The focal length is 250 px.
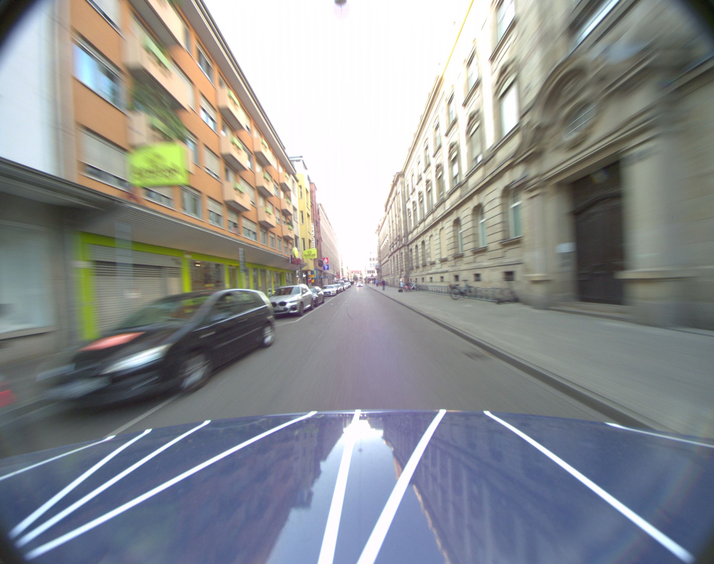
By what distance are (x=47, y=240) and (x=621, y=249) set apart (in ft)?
50.1

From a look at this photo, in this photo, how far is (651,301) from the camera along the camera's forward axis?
5.52 meters

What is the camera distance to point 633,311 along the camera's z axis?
5818mm

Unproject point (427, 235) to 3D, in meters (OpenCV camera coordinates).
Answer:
(7.46, -5.34, 26.96)

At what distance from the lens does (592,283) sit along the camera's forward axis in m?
7.86

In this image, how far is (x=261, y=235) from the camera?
20.9 meters

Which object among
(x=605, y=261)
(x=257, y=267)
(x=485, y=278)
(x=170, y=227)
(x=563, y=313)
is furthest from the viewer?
(x=257, y=267)

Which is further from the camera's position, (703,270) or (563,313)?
(563,313)

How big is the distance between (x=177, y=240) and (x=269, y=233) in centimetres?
1284

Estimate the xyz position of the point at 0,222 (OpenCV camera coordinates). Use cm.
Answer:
(-797, -139, 559)

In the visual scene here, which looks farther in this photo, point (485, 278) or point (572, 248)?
point (485, 278)

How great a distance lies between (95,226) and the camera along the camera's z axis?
692 cm

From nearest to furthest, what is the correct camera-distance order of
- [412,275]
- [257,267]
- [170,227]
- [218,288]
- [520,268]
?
1. [170,227]
2. [520,268]
3. [218,288]
4. [257,267]
5. [412,275]

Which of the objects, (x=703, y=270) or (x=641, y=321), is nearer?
(x=703, y=270)

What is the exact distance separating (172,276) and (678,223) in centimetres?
1582

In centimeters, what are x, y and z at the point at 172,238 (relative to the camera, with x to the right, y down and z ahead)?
(-694, -173, 934)

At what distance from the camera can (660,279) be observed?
17.2ft

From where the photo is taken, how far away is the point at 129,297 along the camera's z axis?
28.7ft

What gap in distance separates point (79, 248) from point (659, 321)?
14601 millimetres

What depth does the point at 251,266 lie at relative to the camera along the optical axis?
60.1 feet

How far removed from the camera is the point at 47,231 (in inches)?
252

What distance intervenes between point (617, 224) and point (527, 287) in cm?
372

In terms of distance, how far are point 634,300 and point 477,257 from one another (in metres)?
10.6
